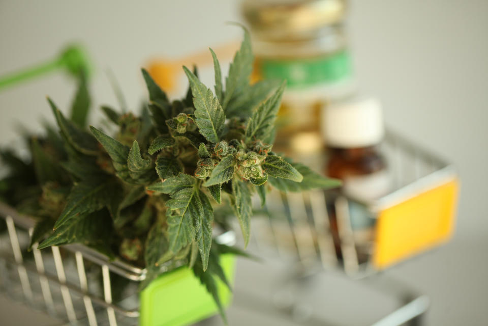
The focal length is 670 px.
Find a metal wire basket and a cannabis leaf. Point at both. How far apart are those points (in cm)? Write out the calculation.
Metal wire basket: at (389, 214), depth ~ 25.9 cm
Cannabis leaf: at (239, 71), depth ~ 20.9 cm
Offset across the image ~ 7.6 cm
Depth offset = 25.9 - 20.9 = 5.0 cm
Distance = sqrt(offset across the image**2 + depth offset**2) = sqrt(7.6**2 + 5.0**2) = 9.1 cm
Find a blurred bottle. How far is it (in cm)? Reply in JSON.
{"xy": [356, 165], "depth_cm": 27.3}
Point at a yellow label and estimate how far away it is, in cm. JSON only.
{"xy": [416, 225], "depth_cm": 27.1}
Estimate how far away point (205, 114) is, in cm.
19.1
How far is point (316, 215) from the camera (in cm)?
28.4
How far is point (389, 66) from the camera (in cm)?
38.2
